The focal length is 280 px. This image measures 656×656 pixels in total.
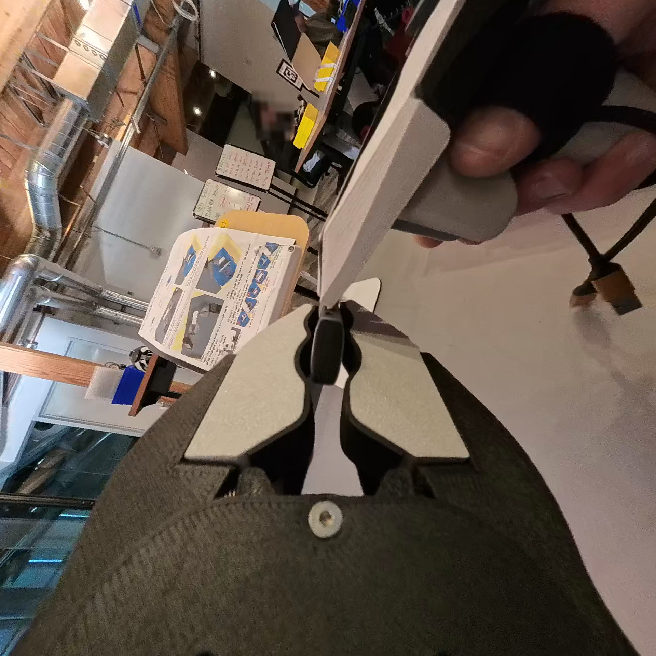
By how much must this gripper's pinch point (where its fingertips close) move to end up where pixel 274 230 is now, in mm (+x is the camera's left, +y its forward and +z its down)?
(105, 392, -179)

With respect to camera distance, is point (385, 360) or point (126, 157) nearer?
point (385, 360)

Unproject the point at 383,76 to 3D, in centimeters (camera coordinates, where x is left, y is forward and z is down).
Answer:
(-55.1, 271.6, -248.6)

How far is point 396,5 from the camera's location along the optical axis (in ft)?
9.211

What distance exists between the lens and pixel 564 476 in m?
0.198

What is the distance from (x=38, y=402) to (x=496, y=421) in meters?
4.611

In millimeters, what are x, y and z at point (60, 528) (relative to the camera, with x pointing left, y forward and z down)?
(3460, 3566, 2592)

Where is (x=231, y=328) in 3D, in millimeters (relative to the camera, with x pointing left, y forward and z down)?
(180, 515, 2)

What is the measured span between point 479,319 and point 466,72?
276mm

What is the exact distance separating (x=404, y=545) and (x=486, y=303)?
31.1cm

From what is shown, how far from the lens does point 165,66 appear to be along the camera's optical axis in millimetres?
4708

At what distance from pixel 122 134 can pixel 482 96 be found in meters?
5.743

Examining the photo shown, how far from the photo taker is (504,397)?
253 millimetres

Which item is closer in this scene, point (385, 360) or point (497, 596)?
point (497, 596)

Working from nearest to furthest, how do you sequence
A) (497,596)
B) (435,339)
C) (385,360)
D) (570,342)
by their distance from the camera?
(497,596), (385,360), (570,342), (435,339)

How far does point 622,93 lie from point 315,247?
408.5cm

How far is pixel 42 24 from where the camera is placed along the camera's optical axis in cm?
281.2

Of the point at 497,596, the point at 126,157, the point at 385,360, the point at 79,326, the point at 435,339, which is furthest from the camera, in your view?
the point at 126,157

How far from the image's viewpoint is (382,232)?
0.088 metres

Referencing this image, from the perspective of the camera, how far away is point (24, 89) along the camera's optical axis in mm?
2814

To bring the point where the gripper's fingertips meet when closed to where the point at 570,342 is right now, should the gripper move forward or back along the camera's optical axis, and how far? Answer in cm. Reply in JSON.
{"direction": "forward", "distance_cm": 7.8}

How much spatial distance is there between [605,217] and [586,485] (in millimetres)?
208

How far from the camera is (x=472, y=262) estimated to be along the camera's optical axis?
338mm

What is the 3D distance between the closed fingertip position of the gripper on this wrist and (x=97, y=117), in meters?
4.117

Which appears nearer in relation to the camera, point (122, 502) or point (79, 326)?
point (122, 502)

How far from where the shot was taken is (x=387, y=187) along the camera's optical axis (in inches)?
3.17

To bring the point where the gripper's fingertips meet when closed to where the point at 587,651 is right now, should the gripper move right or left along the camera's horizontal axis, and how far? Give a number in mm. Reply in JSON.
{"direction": "right", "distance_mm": 34}
